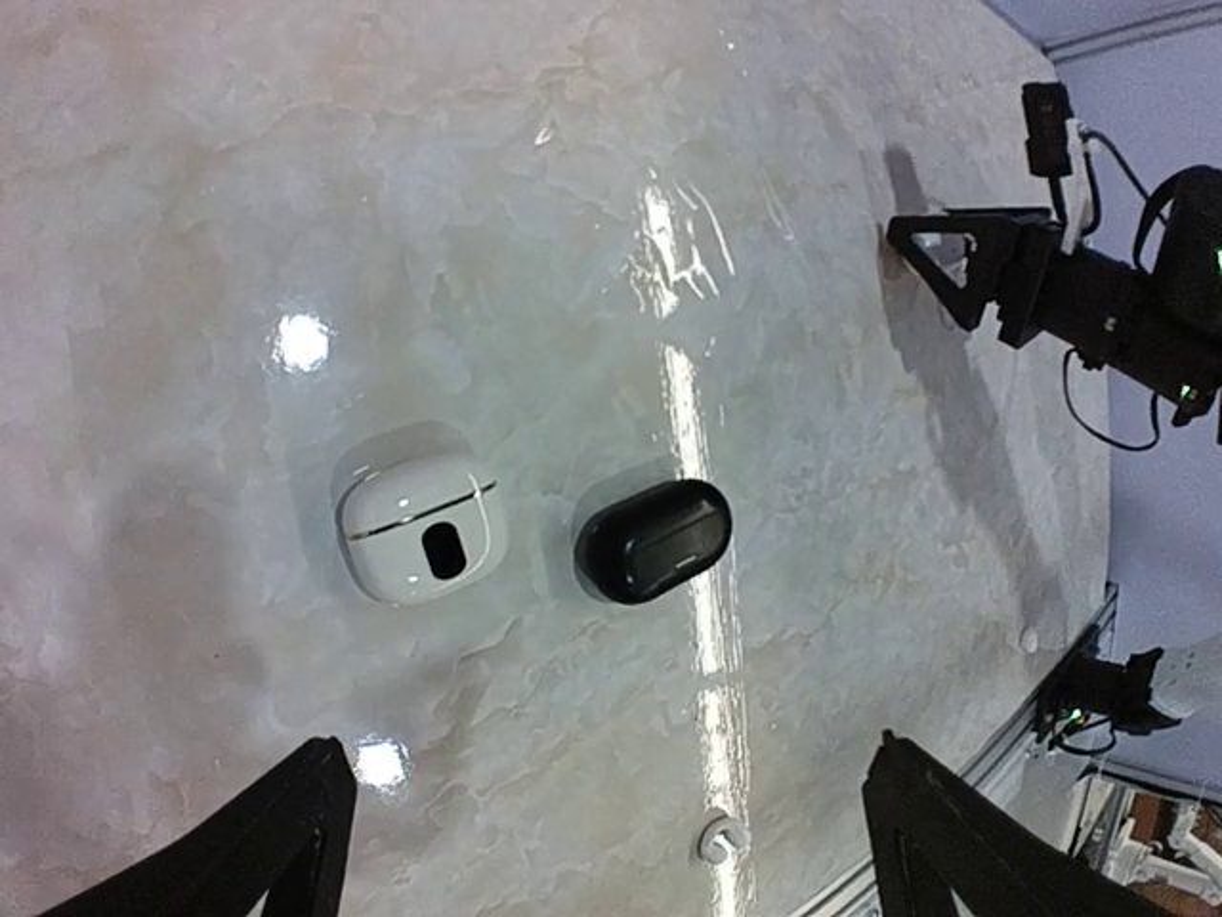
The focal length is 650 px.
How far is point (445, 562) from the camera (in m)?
0.20
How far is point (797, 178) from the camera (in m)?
0.31
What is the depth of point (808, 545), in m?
0.32
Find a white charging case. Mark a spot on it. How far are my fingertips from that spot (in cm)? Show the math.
Where the fingertips would meet: pixel (607, 786), depth ≈ 9.3 cm
White charging case: pixel (422, 524), depth ≈ 19.5 cm
Ahead = object depth - fingertip depth = 19.5 - 9.3 = 10.2 cm
Right of the fingertips ≈ -5.7 cm
Down from the fingertips ≈ -2.9 cm
Total distance = √(ahead² + right² + down²) = √(10.2² + (-5.7)² + (-2.9)²) = 12.0 cm
